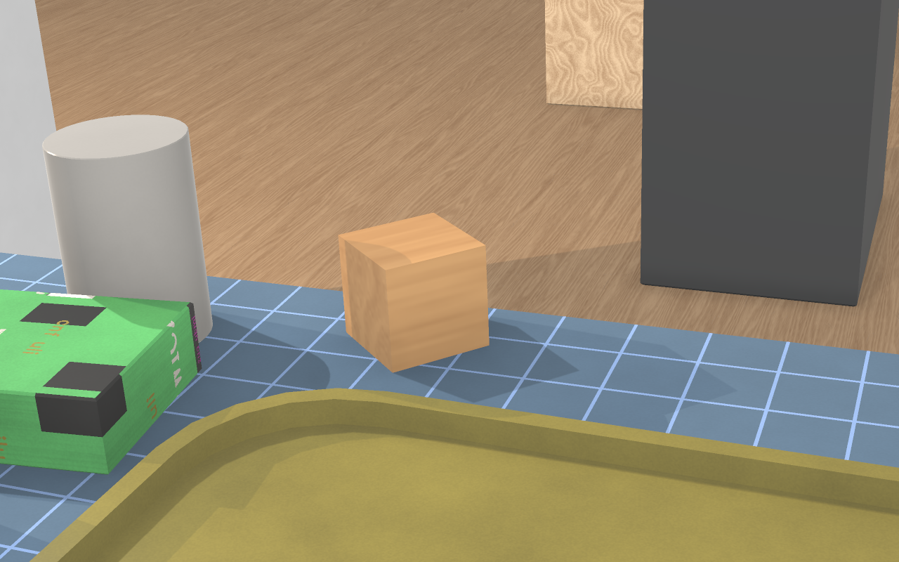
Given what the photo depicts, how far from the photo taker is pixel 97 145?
0.486 metres

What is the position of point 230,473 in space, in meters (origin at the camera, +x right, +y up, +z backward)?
(-0.067, -0.059, -0.424)

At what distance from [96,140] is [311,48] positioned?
9.941 ft

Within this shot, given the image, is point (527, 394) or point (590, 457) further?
point (527, 394)

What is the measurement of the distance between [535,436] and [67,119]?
2732 millimetres

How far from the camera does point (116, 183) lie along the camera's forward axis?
476 millimetres

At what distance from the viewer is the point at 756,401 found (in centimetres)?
45.6

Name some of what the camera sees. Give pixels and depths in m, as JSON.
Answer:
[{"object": "cylinder", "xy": [128, 211], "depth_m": 0.481}]

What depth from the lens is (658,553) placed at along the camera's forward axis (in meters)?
0.376

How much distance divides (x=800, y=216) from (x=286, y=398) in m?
1.580

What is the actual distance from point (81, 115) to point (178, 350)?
266.1 cm

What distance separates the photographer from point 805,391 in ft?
1.512

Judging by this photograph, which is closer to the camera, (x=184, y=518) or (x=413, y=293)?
(x=184, y=518)

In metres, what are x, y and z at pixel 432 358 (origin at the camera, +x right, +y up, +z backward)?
(-0.006, -0.028, -0.493)

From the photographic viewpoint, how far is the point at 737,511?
39.3cm

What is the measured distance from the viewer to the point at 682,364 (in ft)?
1.583

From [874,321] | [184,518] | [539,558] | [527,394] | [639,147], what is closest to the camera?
[539,558]

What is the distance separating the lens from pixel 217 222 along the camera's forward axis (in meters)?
2.375
